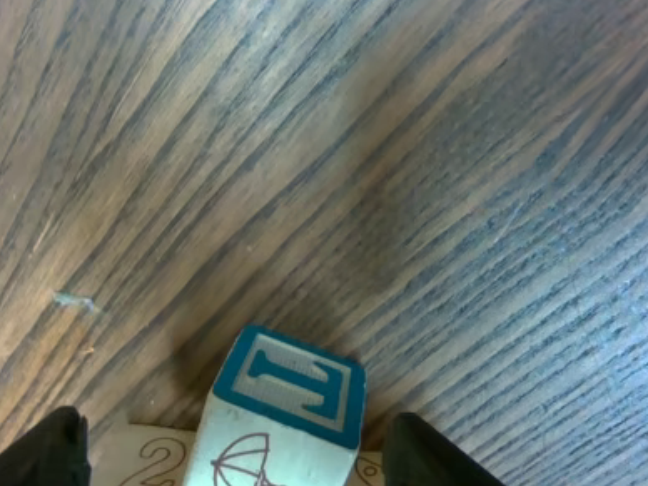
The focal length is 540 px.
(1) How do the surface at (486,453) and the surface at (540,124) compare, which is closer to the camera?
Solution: surface at (540,124)
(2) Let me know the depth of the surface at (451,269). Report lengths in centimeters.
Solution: 11.8
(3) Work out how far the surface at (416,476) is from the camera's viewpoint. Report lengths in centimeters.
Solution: 8.3
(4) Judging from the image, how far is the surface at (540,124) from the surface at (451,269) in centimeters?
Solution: 3.3
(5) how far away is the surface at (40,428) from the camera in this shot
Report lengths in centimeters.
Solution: 7.8
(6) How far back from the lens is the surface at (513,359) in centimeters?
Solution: 12.3
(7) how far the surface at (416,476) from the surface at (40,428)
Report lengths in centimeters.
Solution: 5.7
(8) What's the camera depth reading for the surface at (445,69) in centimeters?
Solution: 10.5
